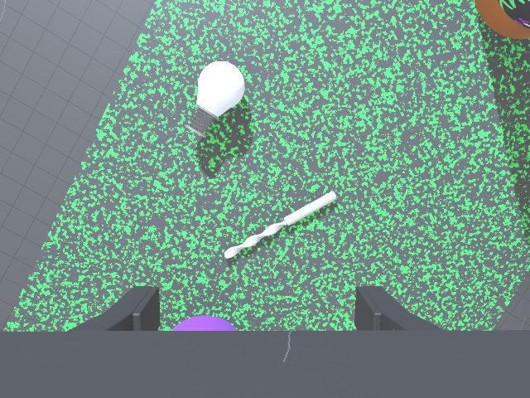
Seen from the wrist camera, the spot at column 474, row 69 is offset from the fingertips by 4.6 inches right.
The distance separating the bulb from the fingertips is 3.8 inches.
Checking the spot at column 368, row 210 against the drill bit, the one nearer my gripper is the drill bit.
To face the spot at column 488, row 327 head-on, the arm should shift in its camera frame down.
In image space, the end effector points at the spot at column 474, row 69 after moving up.
